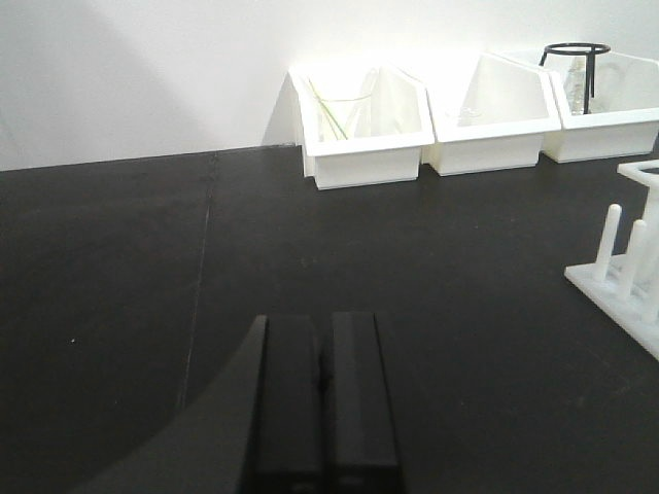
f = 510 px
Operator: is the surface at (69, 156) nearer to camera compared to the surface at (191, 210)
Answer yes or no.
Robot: no
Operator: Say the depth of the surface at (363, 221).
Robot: about 560mm
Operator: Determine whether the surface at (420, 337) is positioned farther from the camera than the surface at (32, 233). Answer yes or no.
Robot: no
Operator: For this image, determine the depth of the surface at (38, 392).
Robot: about 358mm
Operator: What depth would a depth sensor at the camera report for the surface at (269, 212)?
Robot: about 599mm
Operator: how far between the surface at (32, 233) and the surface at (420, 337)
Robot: about 460mm
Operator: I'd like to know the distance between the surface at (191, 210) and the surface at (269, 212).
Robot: about 99mm
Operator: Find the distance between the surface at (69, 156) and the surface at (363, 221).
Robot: about 507mm
